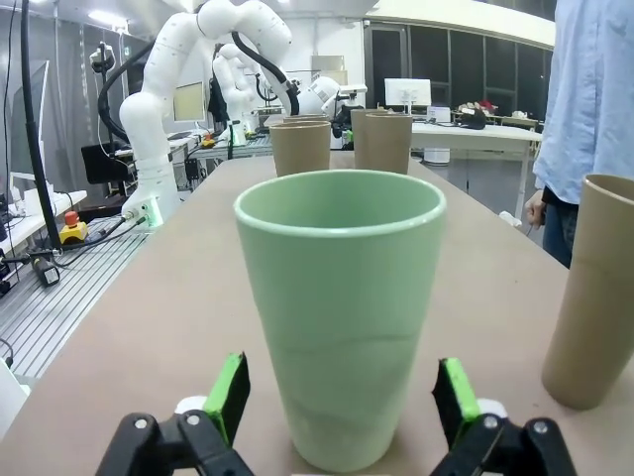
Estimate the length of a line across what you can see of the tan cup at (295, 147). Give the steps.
True span ≈ 7.7 cm
Opposite edges: (273, 151), (329, 142)
Apparent span = √((329 - 273)² + (151 - 142)²) = 57 px
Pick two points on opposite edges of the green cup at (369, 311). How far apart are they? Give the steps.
True span ≈ 7.2 cm
Opposite edges: (266, 336), (428, 298)
Apparent span = √((428 - 266)² + (336 - 298)²) = 166 px
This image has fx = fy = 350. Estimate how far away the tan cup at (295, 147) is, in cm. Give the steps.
Depth = focal length · true span / apparent span = 350 · 7.7 / 57 = 47.3 cm
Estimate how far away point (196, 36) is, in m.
0.84
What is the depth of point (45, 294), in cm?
65.8
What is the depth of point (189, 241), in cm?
52.7
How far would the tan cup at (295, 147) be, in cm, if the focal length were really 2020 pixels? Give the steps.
Depth = focal length · true span / apparent span = 2020 · 7.7 / 57 = 272.9 cm
